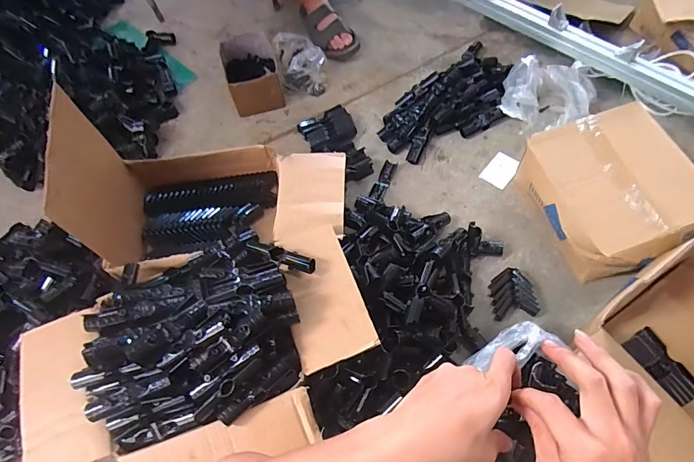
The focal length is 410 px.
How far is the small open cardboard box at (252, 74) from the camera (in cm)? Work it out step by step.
Endpoints: (240, 34), (262, 113)
True span ≈ 22.6 cm
Apparent span = √((262 - 240)² + (113 - 34)²) = 82 px
Depth = focal length × true span / apparent span = 410 × 22.6 / 82 = 113.0 cm
